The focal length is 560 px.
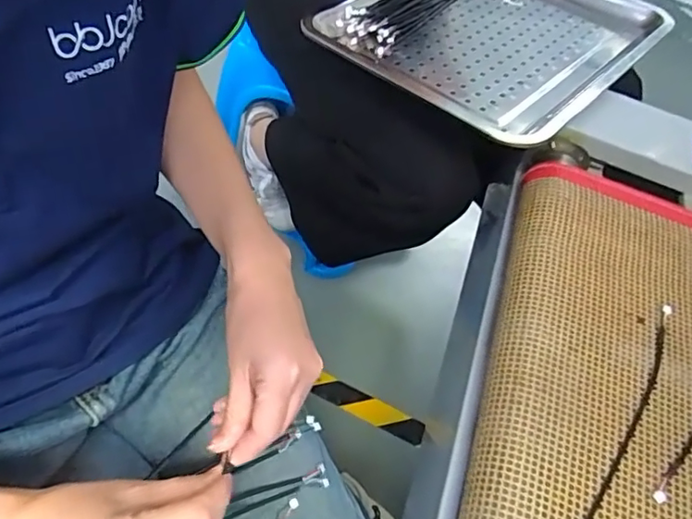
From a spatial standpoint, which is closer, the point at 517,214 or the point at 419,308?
the point at 517,214

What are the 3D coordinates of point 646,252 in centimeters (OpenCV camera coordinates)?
(27.6, -0.8, 53.2)

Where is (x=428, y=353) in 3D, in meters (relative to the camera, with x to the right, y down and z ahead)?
(0.155, 0.177, 1.082)

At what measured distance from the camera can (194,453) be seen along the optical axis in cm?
44.4

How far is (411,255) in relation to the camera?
1.24 m

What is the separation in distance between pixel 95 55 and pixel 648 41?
66.6cm

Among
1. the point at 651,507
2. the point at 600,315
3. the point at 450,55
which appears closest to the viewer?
the point at 651,507

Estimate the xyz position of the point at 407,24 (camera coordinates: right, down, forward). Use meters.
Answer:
(0.072, -0.278, 0.658)

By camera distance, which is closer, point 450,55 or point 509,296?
point 509,296

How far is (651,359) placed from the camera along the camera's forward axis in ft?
1.54

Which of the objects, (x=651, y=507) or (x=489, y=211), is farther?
(x=489, y=211)

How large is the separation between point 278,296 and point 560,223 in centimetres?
30.8

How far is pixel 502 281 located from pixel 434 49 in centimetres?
28.3

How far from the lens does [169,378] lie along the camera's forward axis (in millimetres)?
448

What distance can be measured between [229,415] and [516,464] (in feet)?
0.68

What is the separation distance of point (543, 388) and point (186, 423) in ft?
0.93

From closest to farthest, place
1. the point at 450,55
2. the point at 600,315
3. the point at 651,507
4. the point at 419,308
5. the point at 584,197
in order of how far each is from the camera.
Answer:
the point at 651,507 → the point at 600,315 → the point at 584,197 → the point at 450,55 → the point at 419,308

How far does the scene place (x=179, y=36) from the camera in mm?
346

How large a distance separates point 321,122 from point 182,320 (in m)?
0.35

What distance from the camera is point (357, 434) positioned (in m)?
0.99

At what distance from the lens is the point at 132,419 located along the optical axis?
444mm

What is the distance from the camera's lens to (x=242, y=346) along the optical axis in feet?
1.12

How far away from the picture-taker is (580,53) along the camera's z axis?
0.69m
